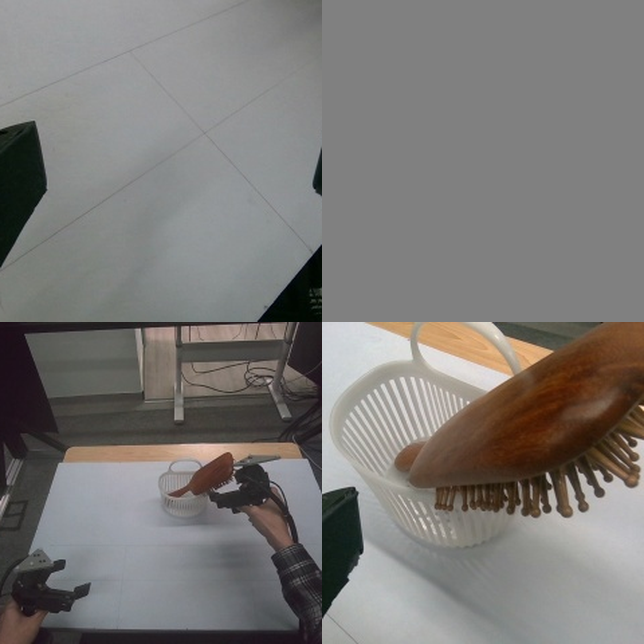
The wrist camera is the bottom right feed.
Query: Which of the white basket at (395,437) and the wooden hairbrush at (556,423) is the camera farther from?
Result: the white basket
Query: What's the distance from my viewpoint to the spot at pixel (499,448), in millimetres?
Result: about 77 millimetres
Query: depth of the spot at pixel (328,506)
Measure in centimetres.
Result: about 7.4 centimetres
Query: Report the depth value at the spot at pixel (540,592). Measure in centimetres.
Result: about 21.3 centimetres
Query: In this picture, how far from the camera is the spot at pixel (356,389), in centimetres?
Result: about 21.6 centimetres
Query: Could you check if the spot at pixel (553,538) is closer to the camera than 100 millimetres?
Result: no
